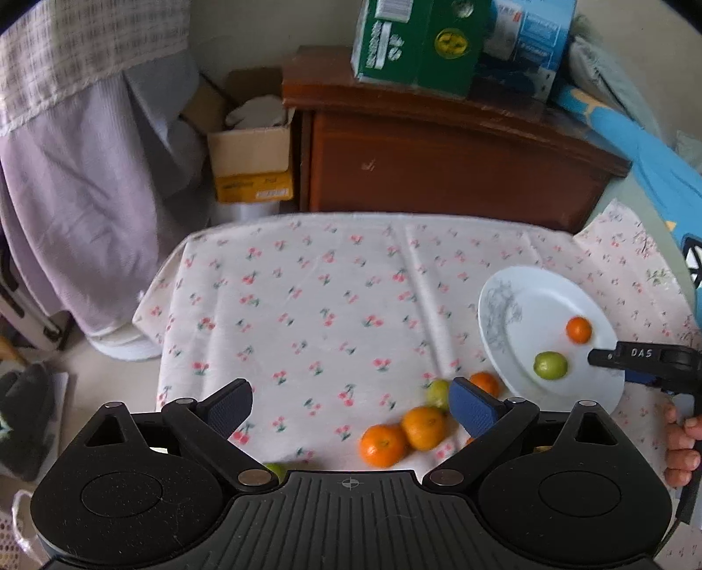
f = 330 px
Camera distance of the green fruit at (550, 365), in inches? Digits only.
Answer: 10.7
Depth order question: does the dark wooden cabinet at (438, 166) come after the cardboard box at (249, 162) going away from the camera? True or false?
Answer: false
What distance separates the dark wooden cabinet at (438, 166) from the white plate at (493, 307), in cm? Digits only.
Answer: 17.6
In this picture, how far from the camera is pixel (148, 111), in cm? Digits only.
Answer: 30.9
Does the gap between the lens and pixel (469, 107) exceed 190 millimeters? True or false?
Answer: true
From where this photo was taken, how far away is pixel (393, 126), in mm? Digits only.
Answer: 311
